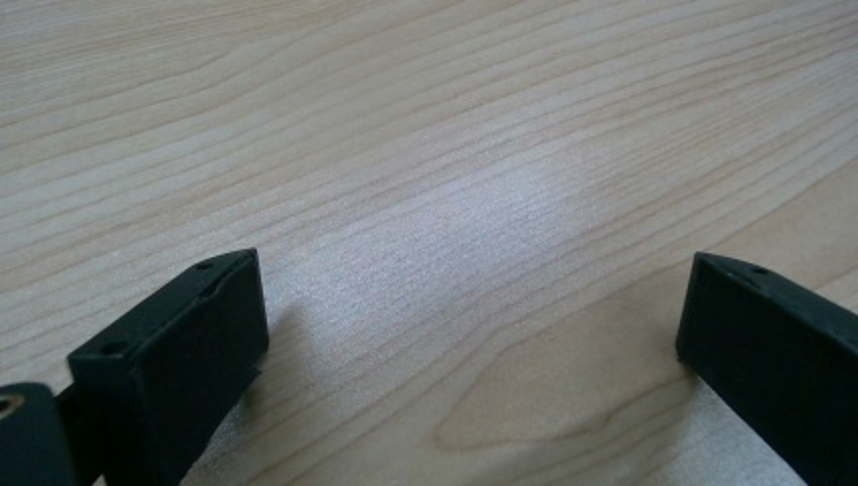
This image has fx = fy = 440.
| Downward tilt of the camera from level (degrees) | 64 |
